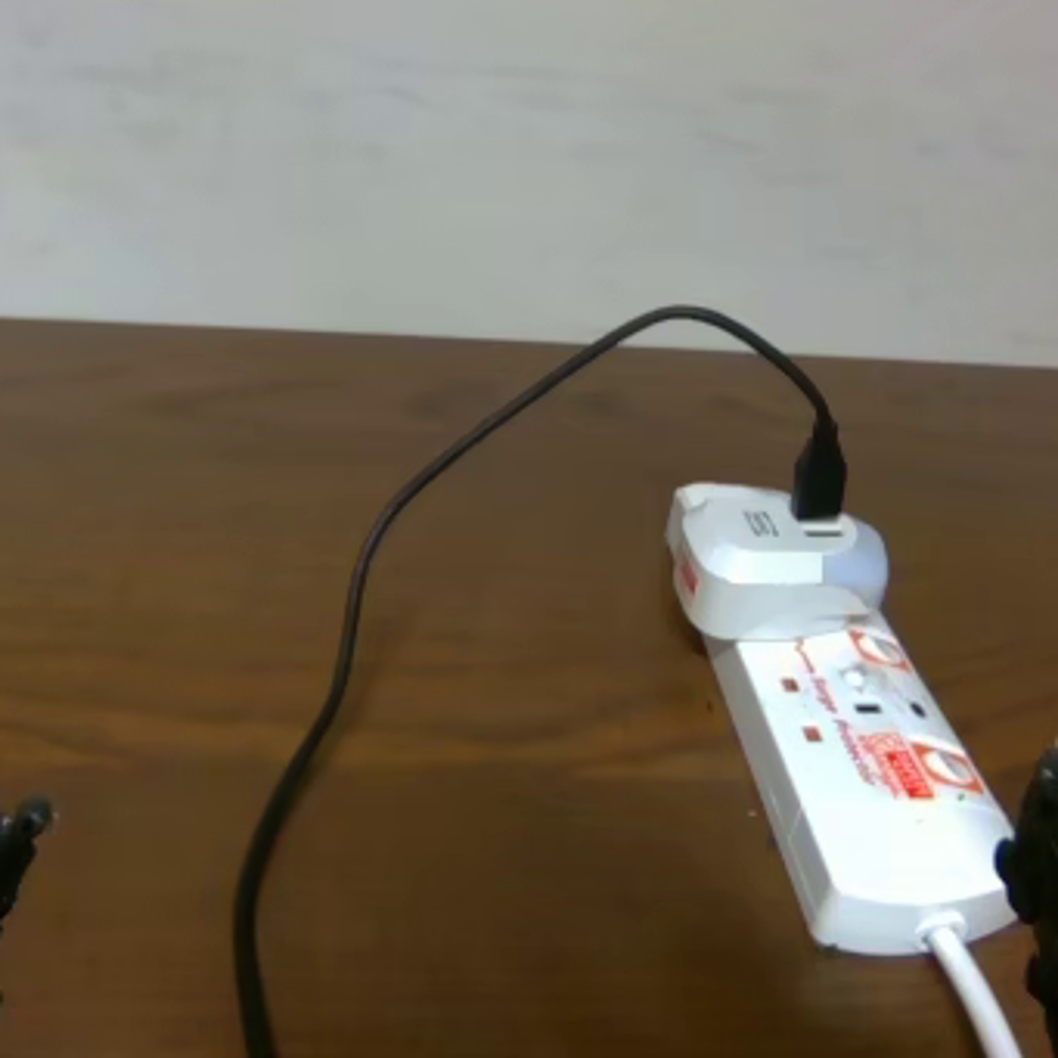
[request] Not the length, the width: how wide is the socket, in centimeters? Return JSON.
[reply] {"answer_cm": 6.5}
